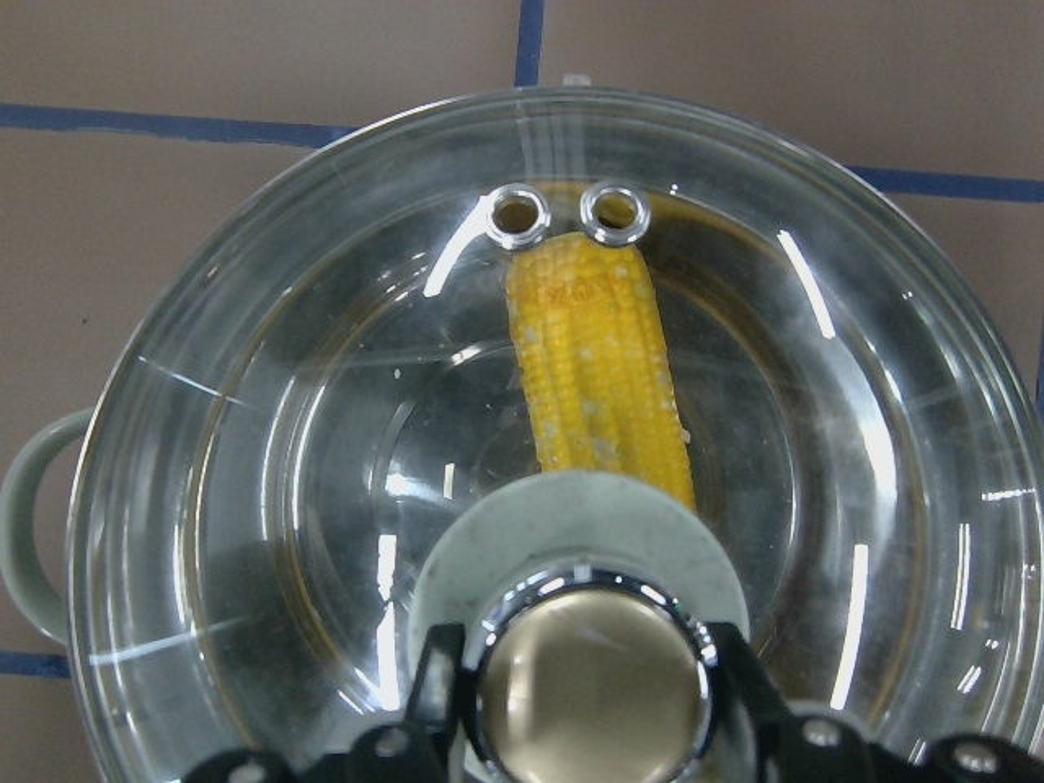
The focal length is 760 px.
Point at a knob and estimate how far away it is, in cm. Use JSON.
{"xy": [588, 687], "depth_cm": 12.7}
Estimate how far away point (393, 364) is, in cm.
27.0
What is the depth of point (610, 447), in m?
0.233
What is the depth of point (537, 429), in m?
0.245
